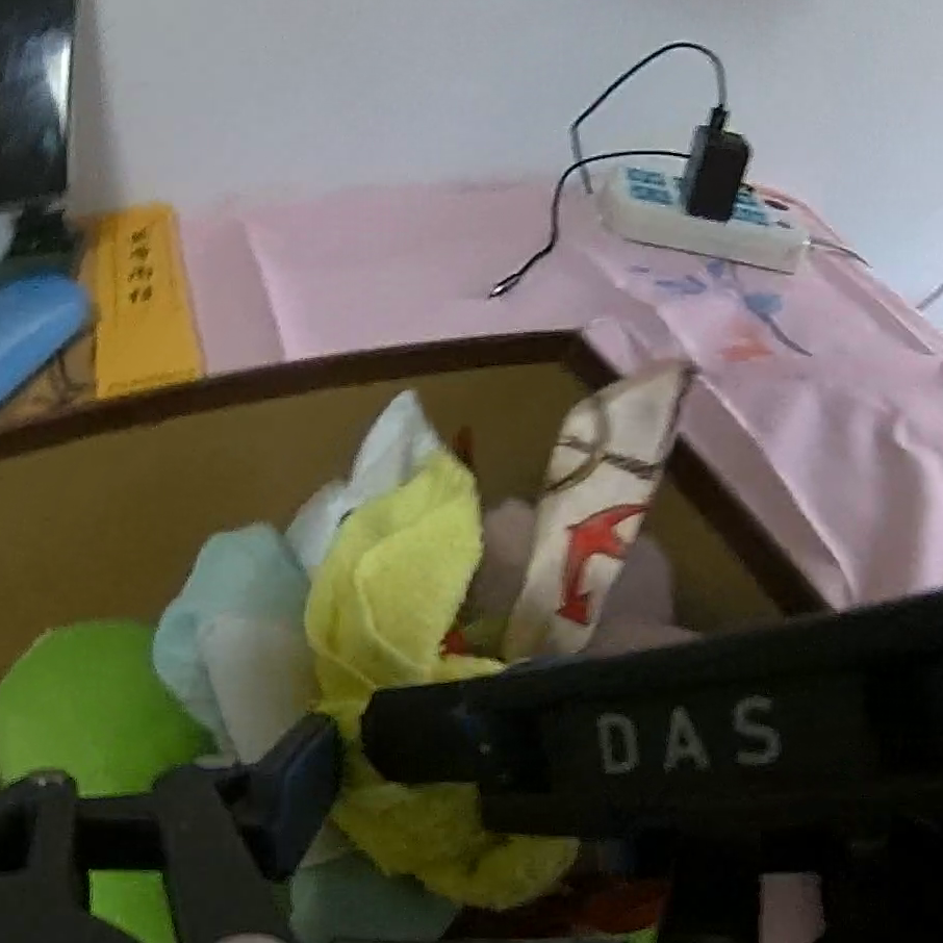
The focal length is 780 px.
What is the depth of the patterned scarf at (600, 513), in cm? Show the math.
True span ≈ 2.8 cm
Opposite edges: (541, 494), (642, 527)
Span in the image = sqrt((642 - 541)^2 + (527 - 494)^2) = 106 px
Depth = focal length * true span / span in the image = 780 * 2.8 / 106 = 20.6 cm
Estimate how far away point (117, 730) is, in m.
0.169
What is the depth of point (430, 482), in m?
0.200
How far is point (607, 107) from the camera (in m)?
0.567
